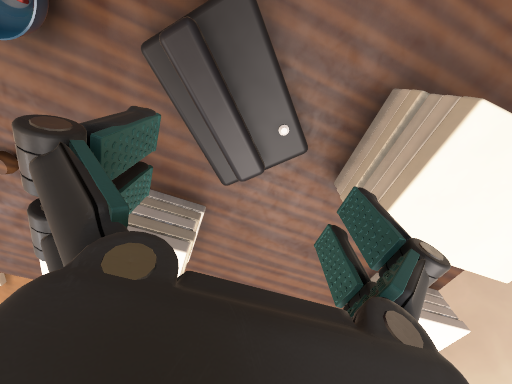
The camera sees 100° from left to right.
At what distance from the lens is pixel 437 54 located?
1.137ft

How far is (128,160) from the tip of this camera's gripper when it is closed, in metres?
0.06

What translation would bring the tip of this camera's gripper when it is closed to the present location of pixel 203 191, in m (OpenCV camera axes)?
(-0.113, 0.000, 0.347)

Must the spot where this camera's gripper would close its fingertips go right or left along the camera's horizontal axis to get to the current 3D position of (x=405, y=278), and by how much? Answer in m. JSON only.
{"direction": "right", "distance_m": 0.049}

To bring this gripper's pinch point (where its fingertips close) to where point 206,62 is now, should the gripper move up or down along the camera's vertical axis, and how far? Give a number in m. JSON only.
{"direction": "up", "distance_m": 0.171}

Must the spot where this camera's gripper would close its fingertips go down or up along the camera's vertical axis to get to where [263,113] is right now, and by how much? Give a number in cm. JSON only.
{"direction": "up", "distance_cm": 12.7}

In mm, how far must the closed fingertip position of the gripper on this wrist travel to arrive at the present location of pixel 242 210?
375

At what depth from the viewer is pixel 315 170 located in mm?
449

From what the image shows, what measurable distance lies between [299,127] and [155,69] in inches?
9.45

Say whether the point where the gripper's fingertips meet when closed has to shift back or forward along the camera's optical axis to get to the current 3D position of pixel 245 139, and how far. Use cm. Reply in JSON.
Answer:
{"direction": "forward", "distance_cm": 20.8}

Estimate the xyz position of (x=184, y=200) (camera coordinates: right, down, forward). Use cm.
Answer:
(-16.0, 1.9, 48.1)

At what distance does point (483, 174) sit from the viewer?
257mm

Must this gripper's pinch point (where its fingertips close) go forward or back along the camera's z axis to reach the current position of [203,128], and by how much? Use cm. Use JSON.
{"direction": "forward", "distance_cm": 23.4}

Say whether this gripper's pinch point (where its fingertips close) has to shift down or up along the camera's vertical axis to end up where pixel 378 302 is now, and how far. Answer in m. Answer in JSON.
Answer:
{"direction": "down", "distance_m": 0.027}

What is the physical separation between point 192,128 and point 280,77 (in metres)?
0.16

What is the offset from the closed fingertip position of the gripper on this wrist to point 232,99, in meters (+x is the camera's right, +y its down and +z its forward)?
(-0.031, -0.136, 0.189)

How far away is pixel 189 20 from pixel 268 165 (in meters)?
0.23

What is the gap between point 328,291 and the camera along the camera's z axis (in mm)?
647

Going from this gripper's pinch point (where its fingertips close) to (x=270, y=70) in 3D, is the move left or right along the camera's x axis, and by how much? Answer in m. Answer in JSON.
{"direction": "right", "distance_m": 0.025}

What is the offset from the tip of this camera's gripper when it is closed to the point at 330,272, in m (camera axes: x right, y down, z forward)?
(0.046, 0.047, -0.006)
